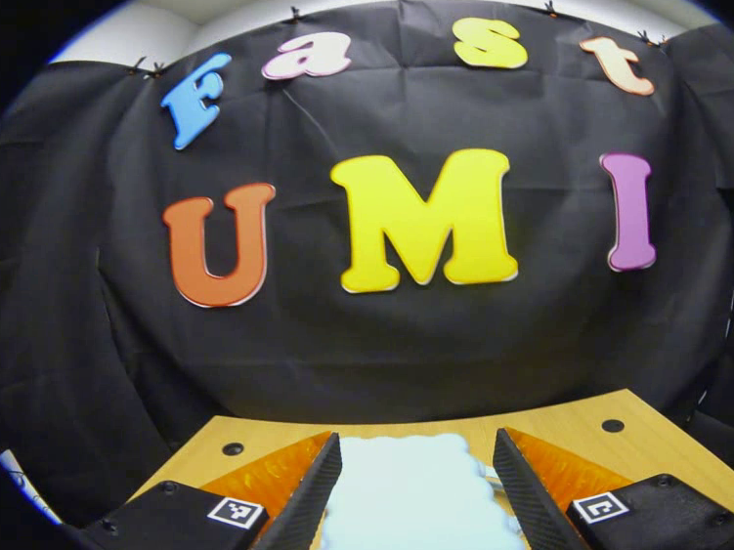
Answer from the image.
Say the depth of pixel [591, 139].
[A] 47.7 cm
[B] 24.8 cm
A
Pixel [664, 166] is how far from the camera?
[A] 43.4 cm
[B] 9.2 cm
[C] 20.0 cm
A
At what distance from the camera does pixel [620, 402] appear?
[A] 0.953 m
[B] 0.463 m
B
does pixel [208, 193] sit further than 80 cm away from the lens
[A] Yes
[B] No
B
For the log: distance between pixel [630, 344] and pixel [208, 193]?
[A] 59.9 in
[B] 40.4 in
B
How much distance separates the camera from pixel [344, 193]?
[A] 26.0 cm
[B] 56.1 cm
B
